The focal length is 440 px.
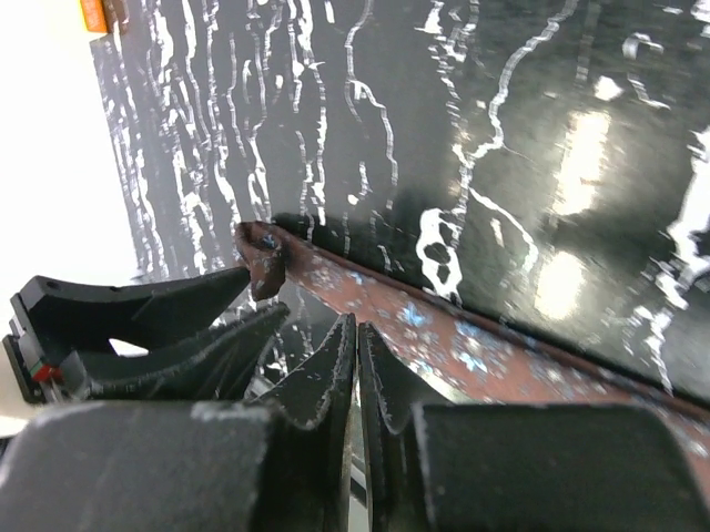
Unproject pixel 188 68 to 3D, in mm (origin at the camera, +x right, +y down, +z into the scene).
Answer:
(-139, -164, 349)

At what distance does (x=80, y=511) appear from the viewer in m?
0.030

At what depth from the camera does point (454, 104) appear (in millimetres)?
181

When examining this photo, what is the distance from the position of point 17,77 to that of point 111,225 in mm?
215

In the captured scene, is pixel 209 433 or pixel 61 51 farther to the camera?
pixel 61 51

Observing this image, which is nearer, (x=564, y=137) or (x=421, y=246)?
(x=564, y=137)

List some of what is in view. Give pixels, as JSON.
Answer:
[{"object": "tie", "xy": [477, 344]}]

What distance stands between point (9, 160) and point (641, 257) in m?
0.690

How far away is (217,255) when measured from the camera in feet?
1.345

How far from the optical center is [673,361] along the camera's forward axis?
0.480ft

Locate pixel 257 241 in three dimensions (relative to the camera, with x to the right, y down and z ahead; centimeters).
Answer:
(-7.3, -2.1, 31.4)

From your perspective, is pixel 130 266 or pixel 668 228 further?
pixel 130 266

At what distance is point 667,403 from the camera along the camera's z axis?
143mm

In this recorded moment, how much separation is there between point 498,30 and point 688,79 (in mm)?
65

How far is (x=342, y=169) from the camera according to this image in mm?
245

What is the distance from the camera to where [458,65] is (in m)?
0.174

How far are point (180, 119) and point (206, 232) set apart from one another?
0.341 feet

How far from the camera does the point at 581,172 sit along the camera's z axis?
151mm
